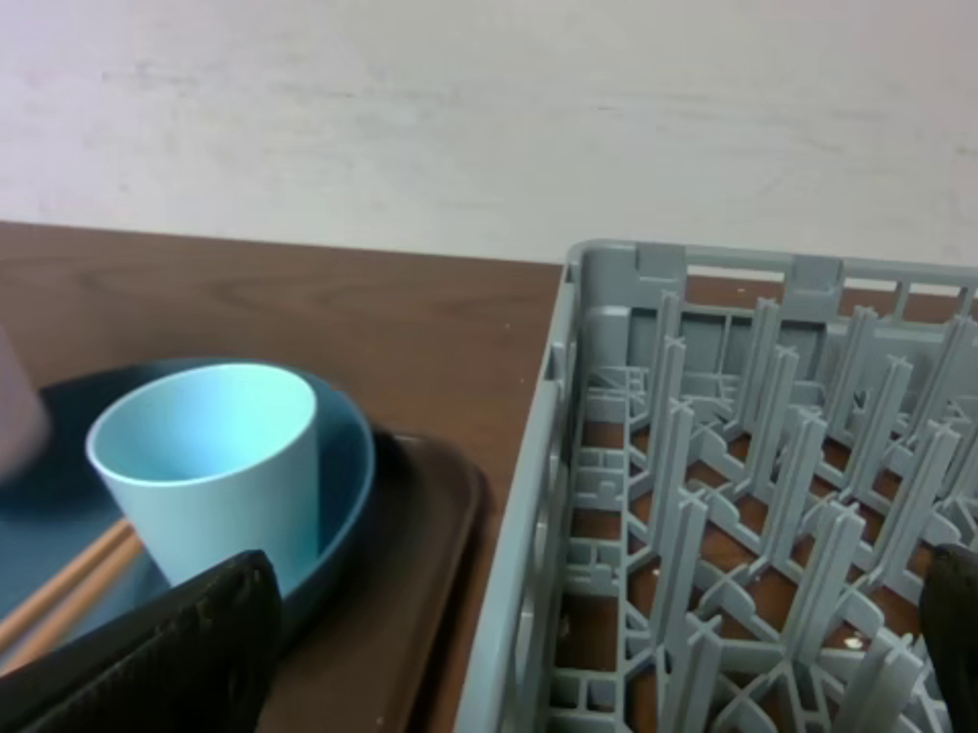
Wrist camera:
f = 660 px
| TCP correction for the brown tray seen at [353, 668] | 90 mm left and 142 mm down |
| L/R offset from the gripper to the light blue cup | 159 mm left |
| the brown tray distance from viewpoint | 255 mm |
